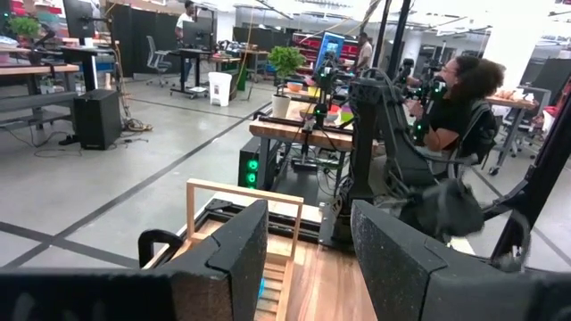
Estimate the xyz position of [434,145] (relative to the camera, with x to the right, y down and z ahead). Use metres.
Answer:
(1.002, -0.116, 1.951)

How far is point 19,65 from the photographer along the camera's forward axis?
2.732 meters

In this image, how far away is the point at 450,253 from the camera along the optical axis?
65 mm

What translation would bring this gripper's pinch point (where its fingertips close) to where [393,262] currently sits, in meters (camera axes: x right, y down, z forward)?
(0.017, 0.006, -0.036)

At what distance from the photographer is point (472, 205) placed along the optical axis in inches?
15.96

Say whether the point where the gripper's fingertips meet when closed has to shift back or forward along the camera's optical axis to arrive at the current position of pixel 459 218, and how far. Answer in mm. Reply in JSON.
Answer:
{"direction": "forward", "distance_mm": 287}

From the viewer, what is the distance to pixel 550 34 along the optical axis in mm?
4360

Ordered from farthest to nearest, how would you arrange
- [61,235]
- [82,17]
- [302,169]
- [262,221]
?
[82,17]
[302,169]
[61,235]
[262,221]

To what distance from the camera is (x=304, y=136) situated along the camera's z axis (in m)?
1.743

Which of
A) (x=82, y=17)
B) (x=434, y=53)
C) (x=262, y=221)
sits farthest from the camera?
(x=434, y=53)

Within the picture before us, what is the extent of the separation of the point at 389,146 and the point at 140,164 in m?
3.058

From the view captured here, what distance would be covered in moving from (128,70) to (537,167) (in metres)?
6.558

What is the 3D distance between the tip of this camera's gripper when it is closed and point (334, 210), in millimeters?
651

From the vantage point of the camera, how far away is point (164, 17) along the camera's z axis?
552.4 centimetres

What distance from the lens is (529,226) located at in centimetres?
61.2

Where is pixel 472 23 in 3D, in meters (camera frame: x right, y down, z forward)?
(2.955, -2.224, 4.557)

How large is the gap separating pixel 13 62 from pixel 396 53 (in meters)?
3.506

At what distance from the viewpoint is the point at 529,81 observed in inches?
180.51

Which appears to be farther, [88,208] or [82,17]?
[82,17]

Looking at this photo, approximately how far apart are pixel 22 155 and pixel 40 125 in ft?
2.321

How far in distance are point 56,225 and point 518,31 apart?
591.0 centimetres

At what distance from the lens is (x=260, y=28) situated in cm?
541.1

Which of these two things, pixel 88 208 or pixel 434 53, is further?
pixel 434 53

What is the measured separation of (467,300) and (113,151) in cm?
381.2

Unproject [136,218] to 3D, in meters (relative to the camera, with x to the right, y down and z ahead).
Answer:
(-1.138, 0.417, 2.173)

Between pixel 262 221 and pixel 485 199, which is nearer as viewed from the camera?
pixel 262 221

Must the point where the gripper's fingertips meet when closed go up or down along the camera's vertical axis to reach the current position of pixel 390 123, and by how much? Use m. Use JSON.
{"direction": "up", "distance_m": 0.093}
